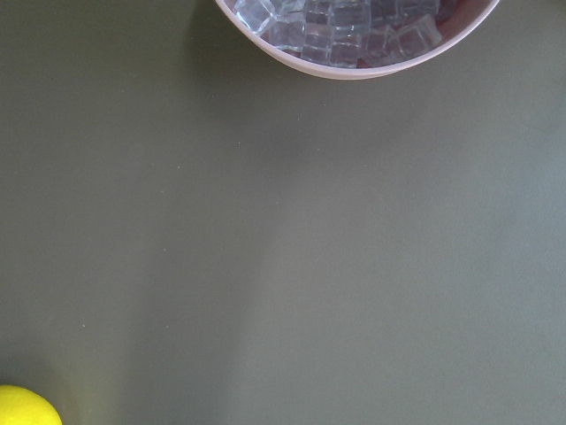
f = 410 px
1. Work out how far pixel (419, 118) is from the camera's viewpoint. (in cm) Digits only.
33.1
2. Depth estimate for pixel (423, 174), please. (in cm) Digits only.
33.2
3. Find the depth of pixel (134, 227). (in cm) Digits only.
34.1
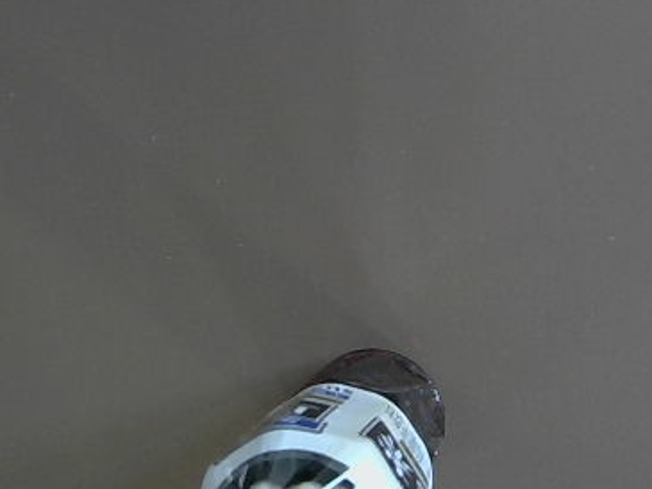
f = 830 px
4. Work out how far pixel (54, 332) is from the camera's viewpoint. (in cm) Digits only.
42.5
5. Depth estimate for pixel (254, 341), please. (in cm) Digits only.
40.5
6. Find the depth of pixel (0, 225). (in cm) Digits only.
43.2
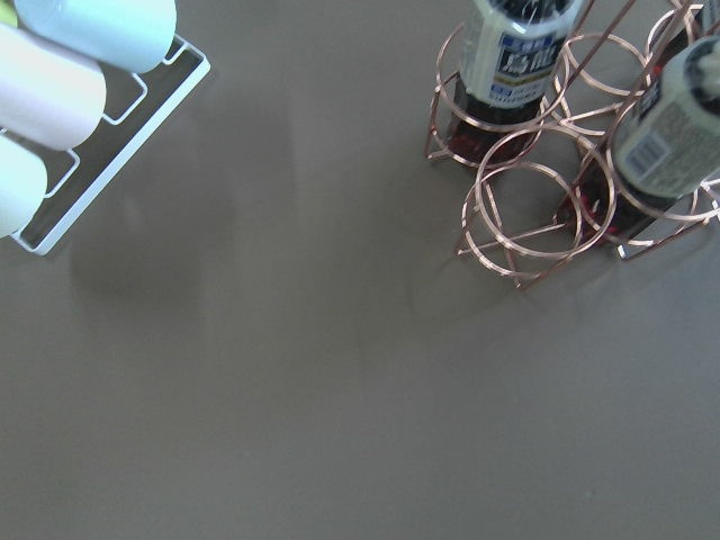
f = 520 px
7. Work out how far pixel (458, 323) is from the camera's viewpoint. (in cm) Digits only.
42.7
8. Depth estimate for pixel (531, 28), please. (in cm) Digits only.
28.4
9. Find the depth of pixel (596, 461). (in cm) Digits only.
40.0
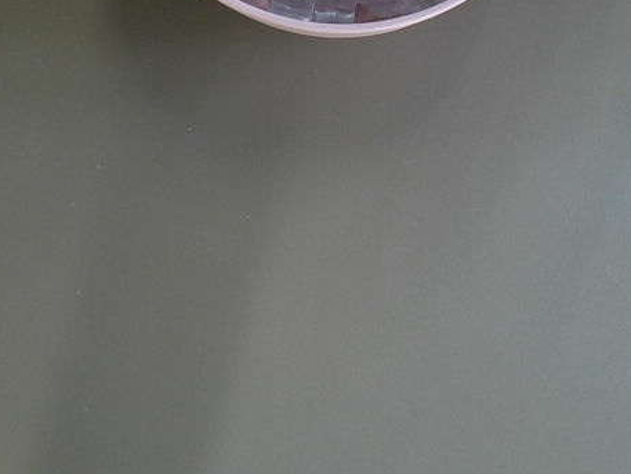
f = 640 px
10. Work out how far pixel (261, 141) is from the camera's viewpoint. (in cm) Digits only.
34.9
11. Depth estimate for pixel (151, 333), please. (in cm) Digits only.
35.4
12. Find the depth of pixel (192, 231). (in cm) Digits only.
35.1
